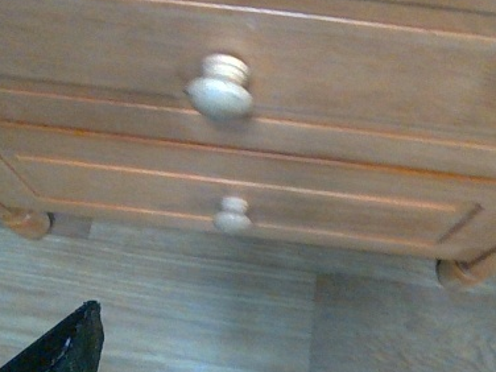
How much is the width of the round knob at (218, 95) (centimeters)? No need to be exact.

2 centimetres

